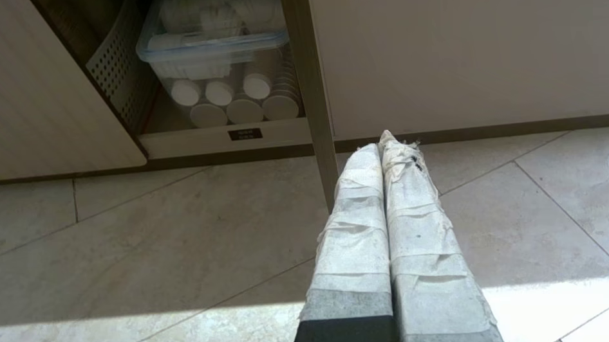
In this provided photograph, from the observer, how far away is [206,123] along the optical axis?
3.079ft

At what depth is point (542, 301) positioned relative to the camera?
0.672 metres

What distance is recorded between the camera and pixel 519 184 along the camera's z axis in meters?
0.826

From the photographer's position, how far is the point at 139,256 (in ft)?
2.886

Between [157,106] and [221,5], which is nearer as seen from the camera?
[221,5]

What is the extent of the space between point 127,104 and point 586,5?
3.037ft

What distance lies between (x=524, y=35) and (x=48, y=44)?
80.1 centimetres

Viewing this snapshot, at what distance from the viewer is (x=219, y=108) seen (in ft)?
2.978

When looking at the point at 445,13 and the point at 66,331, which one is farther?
the point at 66,331

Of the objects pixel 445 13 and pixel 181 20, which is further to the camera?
pixel 181 20

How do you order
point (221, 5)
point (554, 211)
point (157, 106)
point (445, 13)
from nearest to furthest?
point (445, 13)
point (554, 211)
point (221, 5)
point (157, 106)

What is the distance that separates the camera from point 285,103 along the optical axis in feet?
2.917

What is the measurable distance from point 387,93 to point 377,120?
0.076 meters

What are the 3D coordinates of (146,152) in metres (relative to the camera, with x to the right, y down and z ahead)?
(-0.348, -0.042, 0.959)

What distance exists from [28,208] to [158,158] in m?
0.331

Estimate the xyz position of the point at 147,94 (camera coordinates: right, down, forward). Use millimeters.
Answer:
(-378, -186, 1046)

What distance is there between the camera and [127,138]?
900 mm

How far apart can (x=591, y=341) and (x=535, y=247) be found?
7.11 inches

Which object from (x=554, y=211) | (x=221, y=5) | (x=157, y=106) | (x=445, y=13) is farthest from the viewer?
(x=157, y=106)

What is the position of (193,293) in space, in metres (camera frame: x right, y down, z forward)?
(-0.208, 0.233, 0.804)

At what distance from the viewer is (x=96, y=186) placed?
3.360 feet

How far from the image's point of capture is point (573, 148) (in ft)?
2.807

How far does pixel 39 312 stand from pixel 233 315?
385 millimetres
